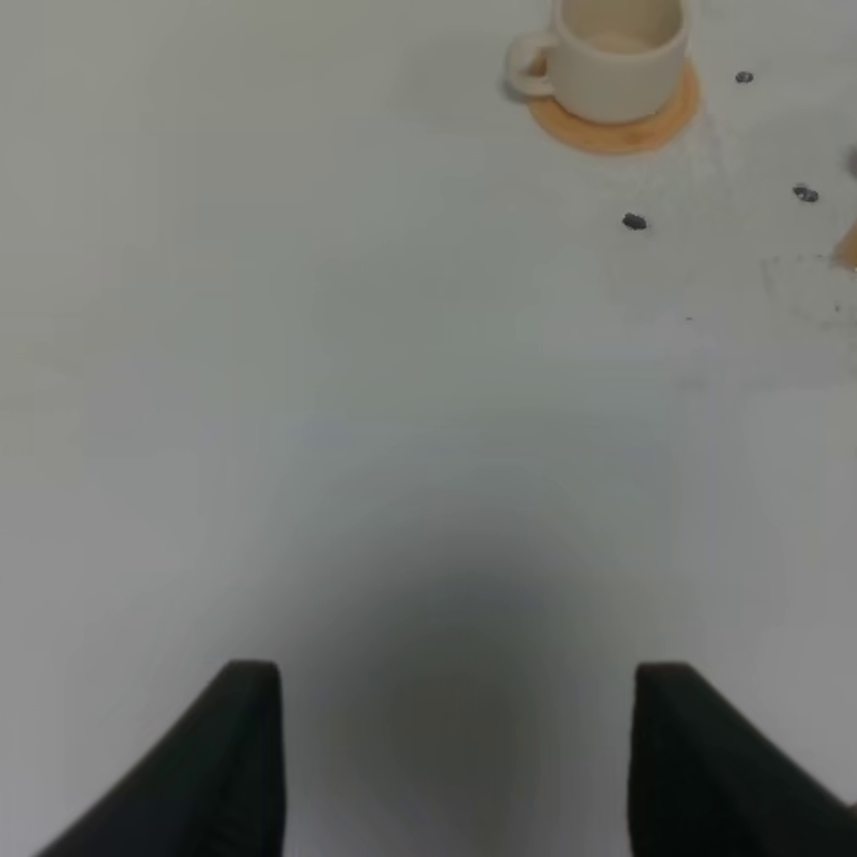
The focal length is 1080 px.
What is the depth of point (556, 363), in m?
0.404
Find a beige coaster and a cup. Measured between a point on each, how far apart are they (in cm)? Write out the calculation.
Beige coaster: pixel (647, 134), depth ~ 45.8 cm
Cup: pixel (615, 52), depth ~ 46.7 cm
Gap in the image plane ~ 3.9 cm
Depth gap = 46.7 - 45.8 = 0.9 cm
Straight-line distance = sqrt(gap in the image plane**2 + depth gap**2) = sqrt(3.9**2 + 0.9**2) = 4.0 cm
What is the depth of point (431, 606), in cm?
35.5
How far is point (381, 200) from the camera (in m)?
0.445
